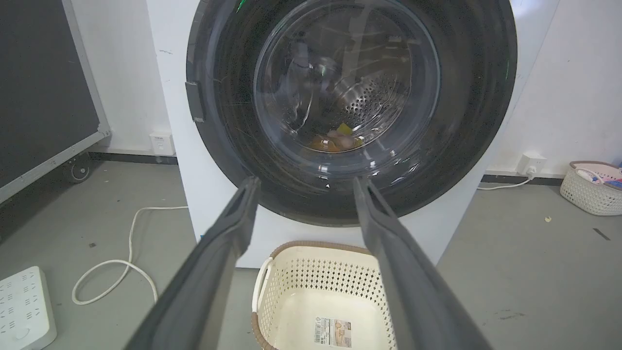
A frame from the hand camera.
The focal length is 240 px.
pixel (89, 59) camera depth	88.5cm
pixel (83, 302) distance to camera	54.9cm
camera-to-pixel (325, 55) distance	40.1cm
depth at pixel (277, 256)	52.9cm
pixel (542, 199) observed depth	102.6cm
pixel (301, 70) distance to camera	41.5cm
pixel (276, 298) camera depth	56.5cm
